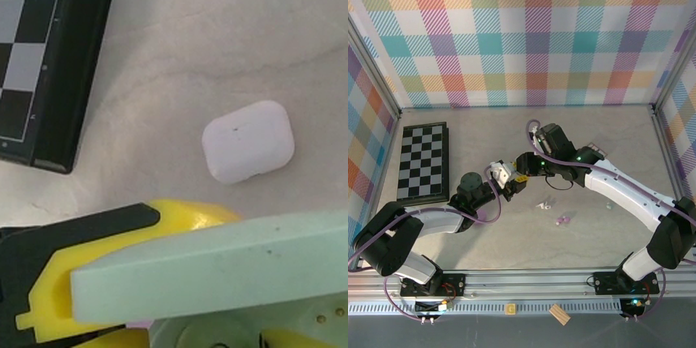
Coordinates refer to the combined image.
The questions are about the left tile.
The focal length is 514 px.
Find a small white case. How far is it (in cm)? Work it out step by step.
Pixel: (247, 141)
Opposite edges: (205, 156), (291, 127)
Span in the image = sqrt((291 - 205)**2 + (156 - 127)**2) = 91 px
Actual span ~ 5.9 cm
Distance = focal length * actual span / span in the image = 514 * 5.9 / 91 = 33.3 cm
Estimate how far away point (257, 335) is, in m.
0.095
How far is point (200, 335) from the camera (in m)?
0.091
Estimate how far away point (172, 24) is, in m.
0.395
